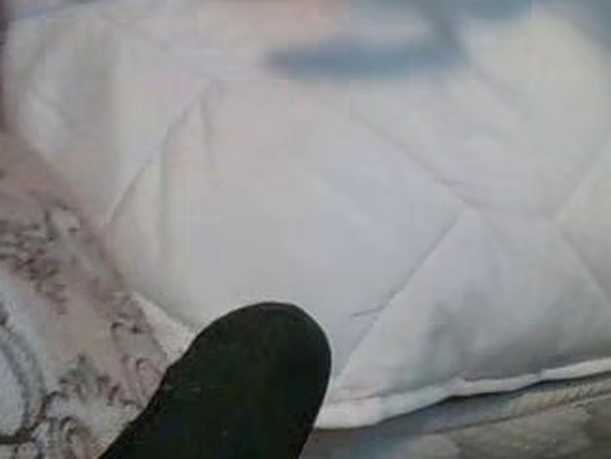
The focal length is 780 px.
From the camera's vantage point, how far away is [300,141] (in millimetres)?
292

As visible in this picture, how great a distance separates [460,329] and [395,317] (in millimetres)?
26

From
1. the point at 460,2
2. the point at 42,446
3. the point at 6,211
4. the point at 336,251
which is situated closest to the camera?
the point at 42,446

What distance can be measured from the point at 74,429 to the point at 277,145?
5.78 inches

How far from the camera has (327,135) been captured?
293mm

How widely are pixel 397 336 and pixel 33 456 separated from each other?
0.483 feet

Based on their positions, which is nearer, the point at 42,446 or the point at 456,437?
the point at 42,446

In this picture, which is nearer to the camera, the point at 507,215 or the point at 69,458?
the point at 69,458

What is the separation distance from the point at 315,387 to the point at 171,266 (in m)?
0.179

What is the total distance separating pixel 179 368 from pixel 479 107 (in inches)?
9.30

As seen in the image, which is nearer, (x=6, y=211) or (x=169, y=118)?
(x=6, y=211)

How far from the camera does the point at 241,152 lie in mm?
290

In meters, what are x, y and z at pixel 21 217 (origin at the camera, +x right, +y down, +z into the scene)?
(-0.083, -0.003, 0.240)

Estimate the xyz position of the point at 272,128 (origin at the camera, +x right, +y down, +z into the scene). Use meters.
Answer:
(-0.012, -0.037, 0.294)

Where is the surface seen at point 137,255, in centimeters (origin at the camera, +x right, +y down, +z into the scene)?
(-5.7, 1.0, 27.6)

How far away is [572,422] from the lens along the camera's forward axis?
34.5 cm

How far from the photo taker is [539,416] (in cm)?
33.2

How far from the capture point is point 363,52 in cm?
30.8

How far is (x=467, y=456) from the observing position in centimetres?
34.8

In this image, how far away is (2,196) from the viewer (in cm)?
24.2

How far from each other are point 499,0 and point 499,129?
0.201ft

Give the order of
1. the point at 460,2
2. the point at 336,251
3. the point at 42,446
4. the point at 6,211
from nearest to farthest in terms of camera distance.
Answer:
the point at 42,446
the point at 6,211
the point at 336,251
the point at 460,2

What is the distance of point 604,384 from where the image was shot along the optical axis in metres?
0.325
